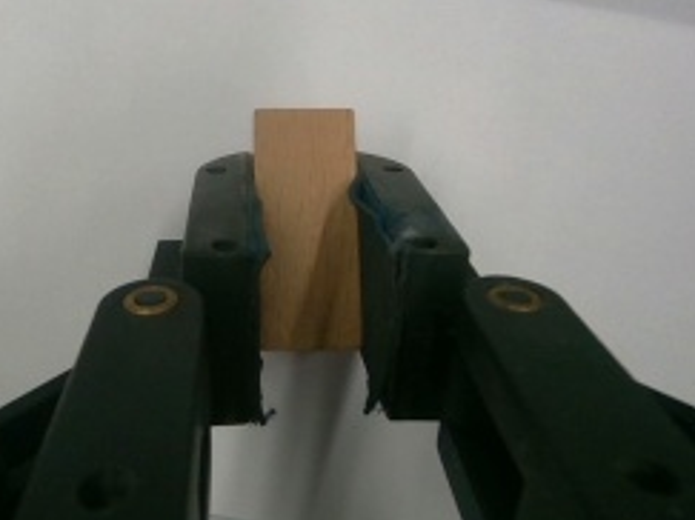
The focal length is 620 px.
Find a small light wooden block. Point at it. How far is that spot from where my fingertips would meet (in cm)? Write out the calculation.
Where the fingertips would meet: pixel (293, 222), depth ≈ 10.8 cm
Small light wooden block: pixel (310, 155), depth ≈ 10.0 cm
Ahead = object depth - fingertip depth = 10.0 - 10.8 = -0.8 cm
Right of the fingertips ≈ 0.2 cm
Down from the fingertips ≈ -1.0 cm
Straight-line distance = sqrt(ahead^2 + right^2 + down^2) = sqrt((-0.8)^2 + 0.2^2 + (-1.0)^2) = 1.3 cm
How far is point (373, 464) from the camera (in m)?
0.106
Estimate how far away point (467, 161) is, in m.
0.115
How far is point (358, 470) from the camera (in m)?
0.106
